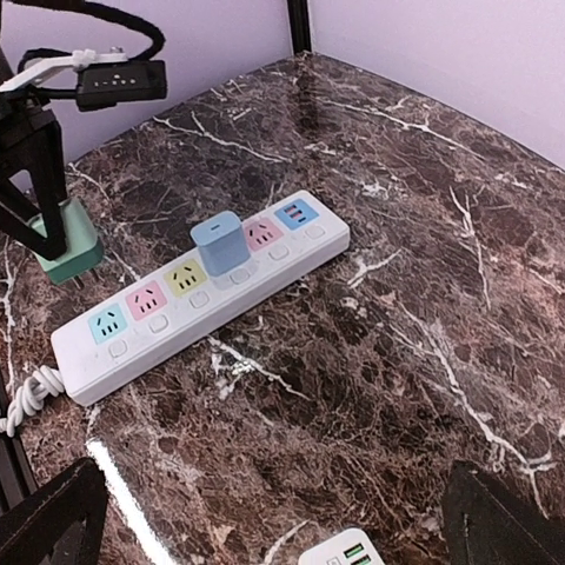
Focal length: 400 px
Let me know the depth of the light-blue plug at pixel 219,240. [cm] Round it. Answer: 33
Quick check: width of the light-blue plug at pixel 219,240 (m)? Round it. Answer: 0.04
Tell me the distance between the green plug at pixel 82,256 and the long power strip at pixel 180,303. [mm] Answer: 124
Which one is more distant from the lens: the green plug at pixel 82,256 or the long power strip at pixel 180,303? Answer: long power strip
